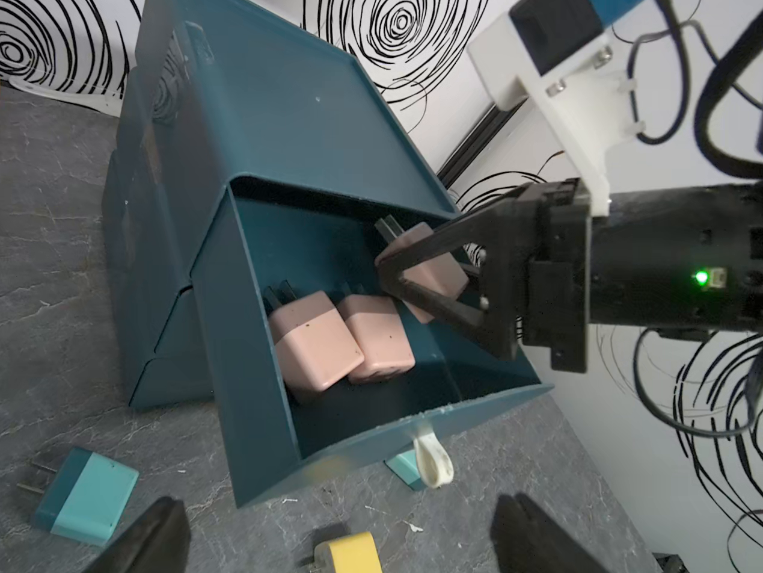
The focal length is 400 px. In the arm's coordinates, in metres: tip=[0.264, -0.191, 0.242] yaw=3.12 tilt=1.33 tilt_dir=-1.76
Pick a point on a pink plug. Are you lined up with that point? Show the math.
Pink plug: pixel (438, 278)
Spot straight below the gripper: below the picture
Error right in the picture: about 0.072 m
Error up in the picture: about 0.129 m
Picture right, in the arm's axes = (cos(yaw), sin(yaw)) = (cos(3.12), sin(3.12)) = (-1.000, 0.022)
Picture up, in the arm's axes = (-sin(yaw), cos(yaw)) = (-0.022, -1.000)
Move = error right * picture right + error up * picture up = 0.072 * (-1.000, 0.022) + 0.129 * (-0.022, -1.000) = (-0.075, -0.127) m
Goal = tip + move = (0.264, -0.191) + (-0.075, -0.127) = (0.189, -0.318) m
Length of the move = sqrt((-0.075)^2 + (-0.127)^2) = 0.147 m
Lined up (within 0.02 m)? 0.147 >= 0.02, so no
